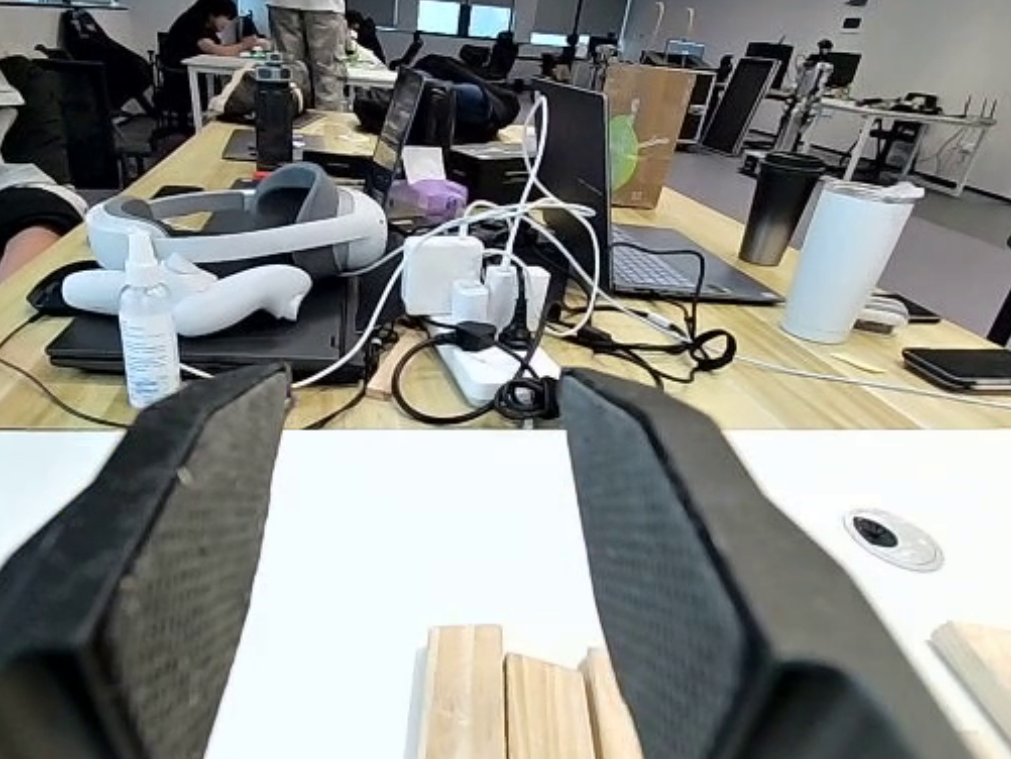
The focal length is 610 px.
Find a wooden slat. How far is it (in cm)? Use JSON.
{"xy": [463, 711], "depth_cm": 25.3}
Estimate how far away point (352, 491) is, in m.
0.40
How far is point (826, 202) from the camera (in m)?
0.68
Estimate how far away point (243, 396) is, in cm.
8.3
